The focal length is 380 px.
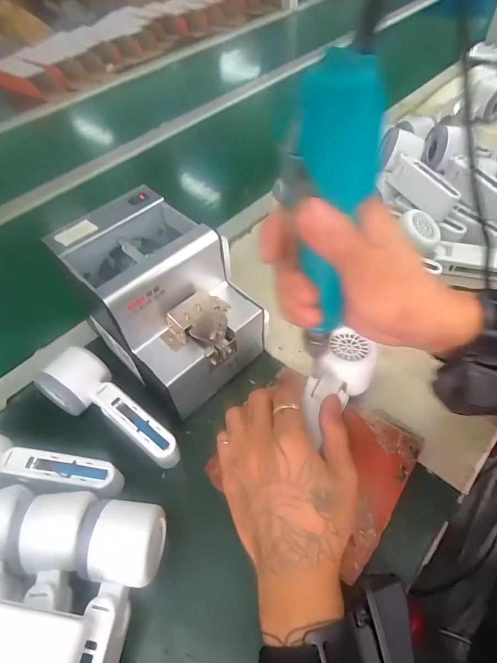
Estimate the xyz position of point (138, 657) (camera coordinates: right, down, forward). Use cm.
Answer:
(-8.2, 24.2, 28.3)

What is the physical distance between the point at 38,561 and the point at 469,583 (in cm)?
43.0

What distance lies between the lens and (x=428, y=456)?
1.177ft

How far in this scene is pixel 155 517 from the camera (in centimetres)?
31.2

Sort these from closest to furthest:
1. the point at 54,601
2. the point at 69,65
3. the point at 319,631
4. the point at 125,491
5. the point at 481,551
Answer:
the point at 319,631 < the point at 54,601 < the point at 125,491 < the point at 481,551 < the point at 69,65

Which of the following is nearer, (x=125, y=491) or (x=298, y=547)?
(x=298, y=547)

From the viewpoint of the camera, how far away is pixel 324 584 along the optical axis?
0.788ft

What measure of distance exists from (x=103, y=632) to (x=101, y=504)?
0.284 ft

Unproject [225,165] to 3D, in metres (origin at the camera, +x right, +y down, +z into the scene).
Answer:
(-0.059, -0.430, 0.984)

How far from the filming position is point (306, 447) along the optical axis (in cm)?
27.2

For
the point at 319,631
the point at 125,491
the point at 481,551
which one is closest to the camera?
the point at 319,631

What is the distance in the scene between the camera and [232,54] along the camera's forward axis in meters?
1.355

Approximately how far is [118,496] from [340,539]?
0.203 m

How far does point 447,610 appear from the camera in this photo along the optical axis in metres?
0.415

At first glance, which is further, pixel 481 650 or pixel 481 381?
pixel 481 650

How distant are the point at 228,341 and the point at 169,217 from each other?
14.5 centimetres

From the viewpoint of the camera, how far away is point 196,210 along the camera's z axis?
3.448 feet

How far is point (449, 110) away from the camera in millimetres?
700

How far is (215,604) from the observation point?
31.4 centimetres

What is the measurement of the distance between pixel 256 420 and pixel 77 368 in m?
0.199

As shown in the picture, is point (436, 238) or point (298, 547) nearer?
point (298, 547)

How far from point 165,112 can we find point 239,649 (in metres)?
1.340

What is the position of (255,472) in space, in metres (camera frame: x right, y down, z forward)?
(0.005, 0.102, 0.274)
